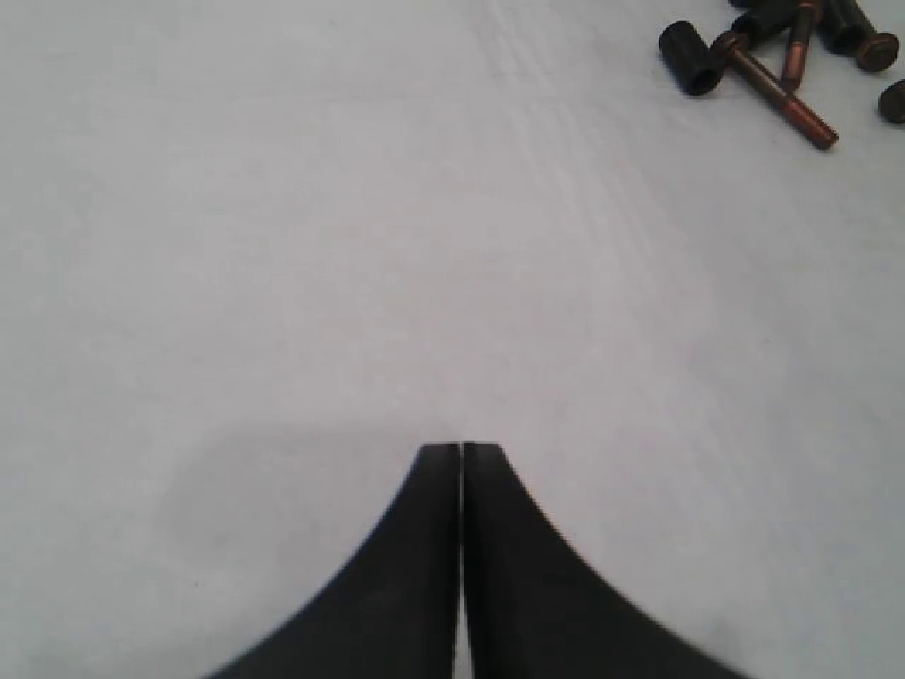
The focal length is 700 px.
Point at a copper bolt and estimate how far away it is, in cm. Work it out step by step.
Location: (730, 48)
Edges: (720, 35), (830, 145)
Apparent span = √((830 - 720)² + (145 - 35)²) = 156 px
Actual span ≈ 7.3 cm
Distance from the camera = focal length × actual span / apparent span = 700 × 7.3 / 156 = 32.8 cm
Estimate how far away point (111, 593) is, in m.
0.19
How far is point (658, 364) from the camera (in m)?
0.24
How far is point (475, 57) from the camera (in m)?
0.33
